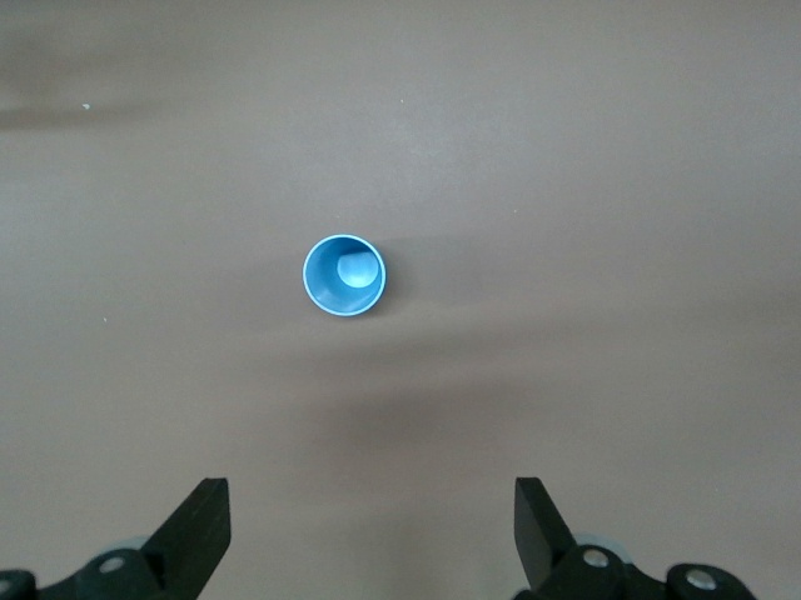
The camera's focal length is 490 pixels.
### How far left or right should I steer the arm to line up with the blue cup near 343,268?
Looks like 6.1 centimeters left.

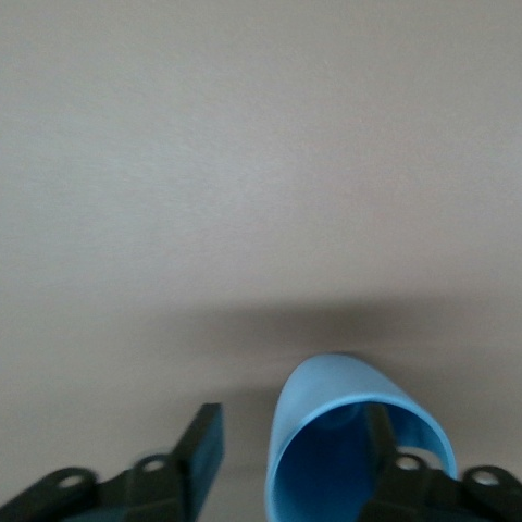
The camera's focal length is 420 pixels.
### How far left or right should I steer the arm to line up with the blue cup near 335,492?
Looks like 1.8 centimeters right.

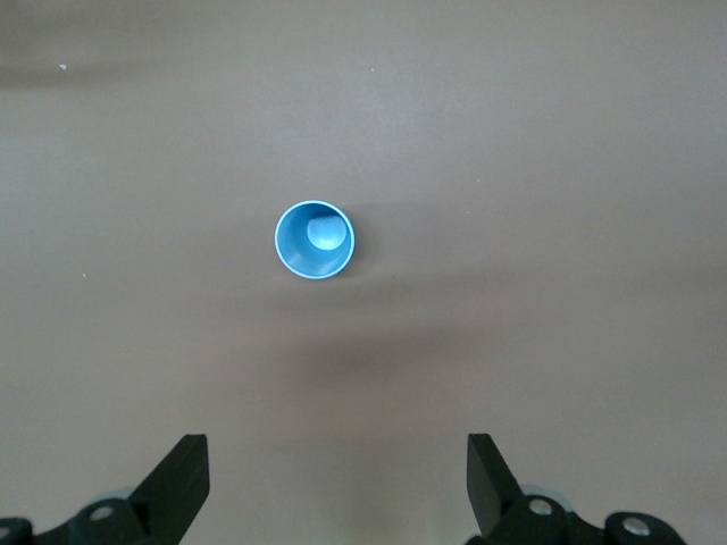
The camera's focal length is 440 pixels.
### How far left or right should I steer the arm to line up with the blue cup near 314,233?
Looks like 5.5 centimeters left.

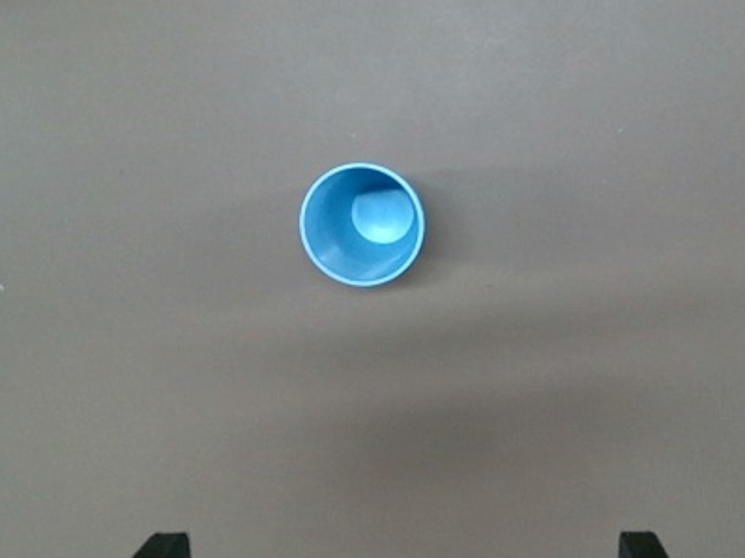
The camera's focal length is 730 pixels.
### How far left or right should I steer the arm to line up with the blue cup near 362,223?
Looks like 6.1 centimeters left.

